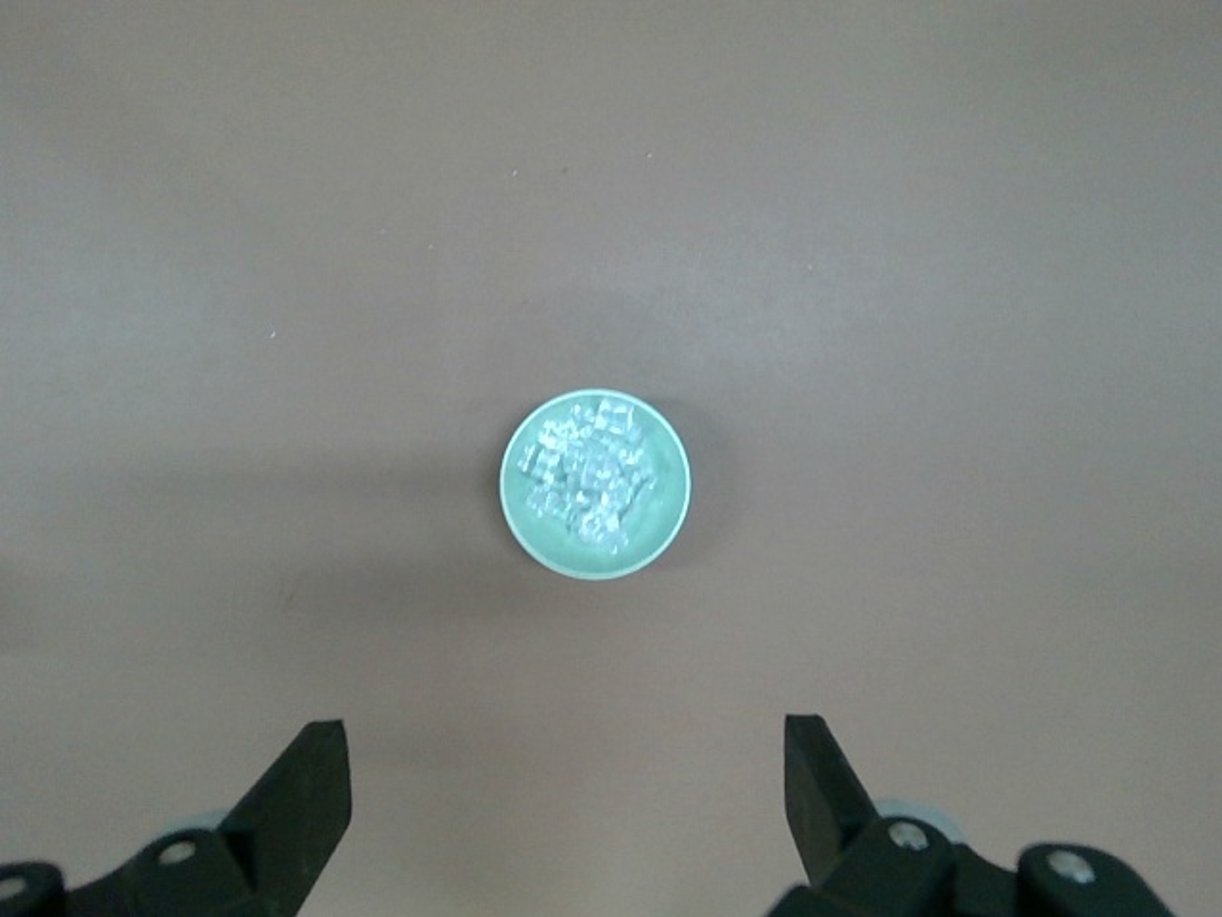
**Question:** I'm about to grab the pale green bowl. How wide is it?
**Answer:** The pale green bowl: about 13.6 centimeters.

